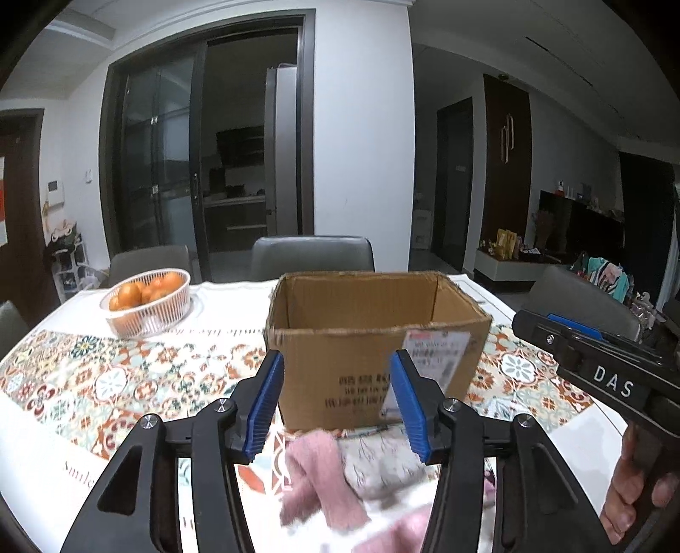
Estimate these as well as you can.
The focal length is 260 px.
Along the viewing direction, how far away is point (321, 106) (m)?
Answer: 1.20
Range to point (470, 121) (m)?
Answer: 2.20
I need to know which is nearer the camera, point (528, 136) or point (428, 253).
Answer: point (528, 136)
If I'm looking through this camera, how far away is point (377, 85) (m)?
Answer: 1.15
